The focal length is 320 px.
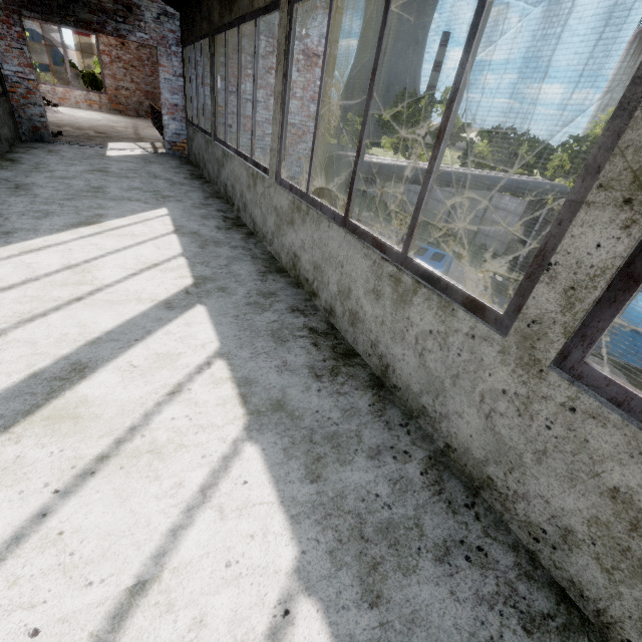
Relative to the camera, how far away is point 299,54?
28.2 ft

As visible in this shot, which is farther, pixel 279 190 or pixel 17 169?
pixel 17 169

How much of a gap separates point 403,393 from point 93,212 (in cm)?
447

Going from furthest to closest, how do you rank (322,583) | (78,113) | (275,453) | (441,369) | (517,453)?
(78,113) > (441,369) > (275,453) > (517,453) > (322,583)

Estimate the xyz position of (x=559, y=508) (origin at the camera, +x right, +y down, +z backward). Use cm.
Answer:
(99, 78, -134)

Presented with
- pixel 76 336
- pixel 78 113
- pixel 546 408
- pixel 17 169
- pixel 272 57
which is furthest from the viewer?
pixel 78 113

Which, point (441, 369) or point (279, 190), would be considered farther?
point (279, 190)

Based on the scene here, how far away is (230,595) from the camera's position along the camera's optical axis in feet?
3.85

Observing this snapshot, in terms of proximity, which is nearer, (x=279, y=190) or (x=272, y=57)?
(x=279, y=190)

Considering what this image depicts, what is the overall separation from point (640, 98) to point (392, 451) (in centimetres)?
174

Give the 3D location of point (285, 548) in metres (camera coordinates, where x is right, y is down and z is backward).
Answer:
(-0.15, 0.94, -1.33)

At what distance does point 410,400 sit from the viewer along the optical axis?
6.75ft

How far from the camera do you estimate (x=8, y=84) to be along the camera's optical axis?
21.7ft

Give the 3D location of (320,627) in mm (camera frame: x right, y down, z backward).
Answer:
(-2, 1088, -1140)

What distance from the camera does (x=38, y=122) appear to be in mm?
7098

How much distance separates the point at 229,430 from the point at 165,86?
9219 millimetres

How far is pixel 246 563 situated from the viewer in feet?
4.15

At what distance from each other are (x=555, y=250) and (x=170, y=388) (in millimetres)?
2061

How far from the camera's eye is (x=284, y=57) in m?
3.00

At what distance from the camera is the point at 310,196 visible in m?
2.94

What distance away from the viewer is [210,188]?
6.19 m

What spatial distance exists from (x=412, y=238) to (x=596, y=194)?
90cm

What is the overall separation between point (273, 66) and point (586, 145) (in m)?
19.4
